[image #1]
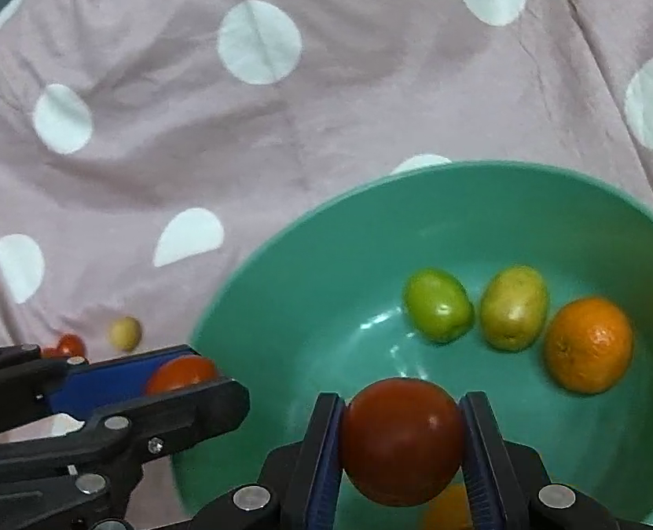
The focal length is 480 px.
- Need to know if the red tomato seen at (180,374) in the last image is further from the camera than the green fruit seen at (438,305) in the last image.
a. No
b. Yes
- a. No
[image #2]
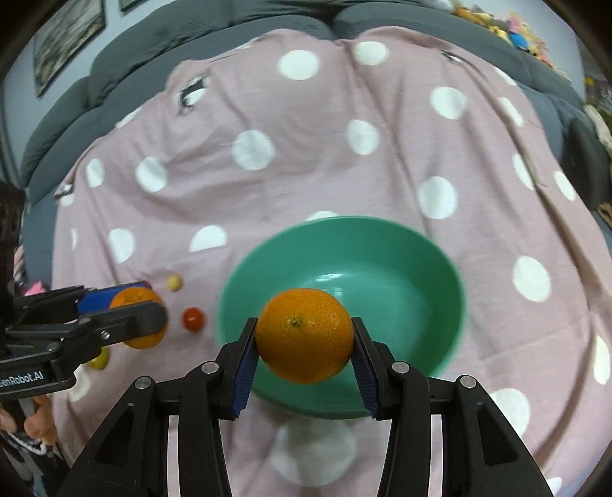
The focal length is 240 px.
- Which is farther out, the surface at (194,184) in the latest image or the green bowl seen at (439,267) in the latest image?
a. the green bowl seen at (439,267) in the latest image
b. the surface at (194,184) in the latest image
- b. the surface at (194,184) in the latest image
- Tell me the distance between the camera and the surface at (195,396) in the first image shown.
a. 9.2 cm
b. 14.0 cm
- b. 14.0 cm
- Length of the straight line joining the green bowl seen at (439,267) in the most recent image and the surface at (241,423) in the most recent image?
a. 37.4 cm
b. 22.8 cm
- b. 22.8 cm
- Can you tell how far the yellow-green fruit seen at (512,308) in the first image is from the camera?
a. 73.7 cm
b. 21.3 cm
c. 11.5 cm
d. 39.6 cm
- b. 21.3 cm
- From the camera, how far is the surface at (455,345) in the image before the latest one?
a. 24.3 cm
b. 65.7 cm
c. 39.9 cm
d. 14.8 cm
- a. 24.3 cm
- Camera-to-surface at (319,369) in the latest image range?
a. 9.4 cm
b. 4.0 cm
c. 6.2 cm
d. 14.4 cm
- a. 9.4 cm
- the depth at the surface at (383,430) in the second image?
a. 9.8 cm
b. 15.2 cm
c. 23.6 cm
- b. 15.2 cm
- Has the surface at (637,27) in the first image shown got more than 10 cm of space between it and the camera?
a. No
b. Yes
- b. Yes
